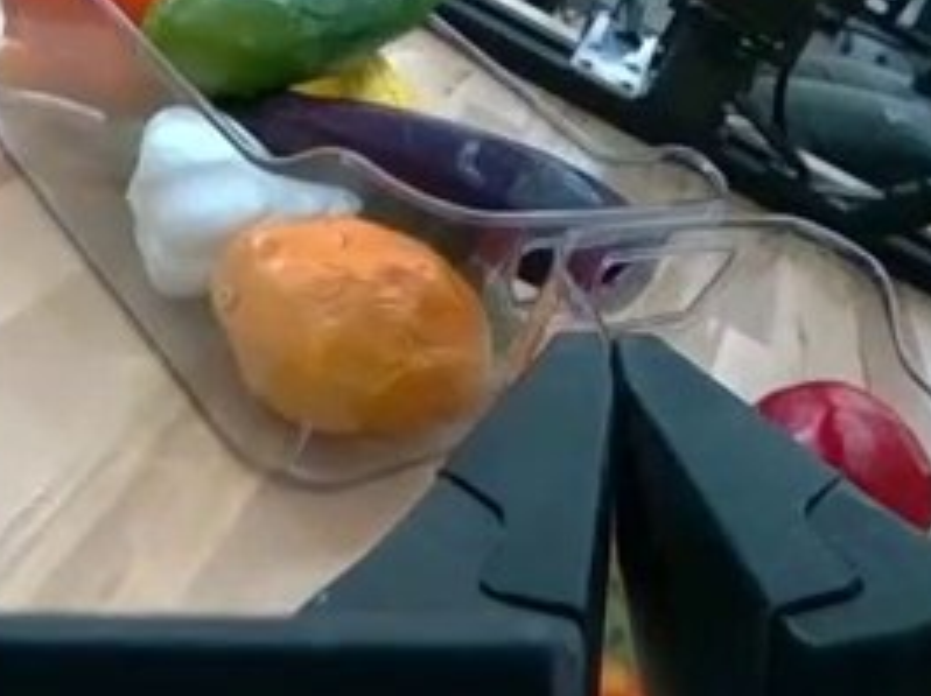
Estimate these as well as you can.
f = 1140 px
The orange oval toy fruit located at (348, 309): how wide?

7.8 centimetres

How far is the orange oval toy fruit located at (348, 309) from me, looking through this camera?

32.1 centimetres

